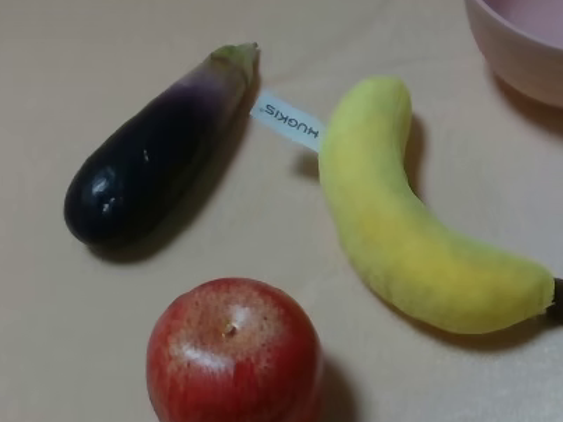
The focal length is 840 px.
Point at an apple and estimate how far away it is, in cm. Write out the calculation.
Position in the image: (234, 368)
Endpoints: (147, 375), (320, 375)
Size in pixels = 320 - 147 = 173 px
Physical size ≈ 6.9 cm
Distance from the camera = focal length × physical size / size in pixels = 840 × 6.9 / 173 = 33.5 cm
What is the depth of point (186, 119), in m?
0.44
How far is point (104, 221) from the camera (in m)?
0.41
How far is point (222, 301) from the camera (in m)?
0.34
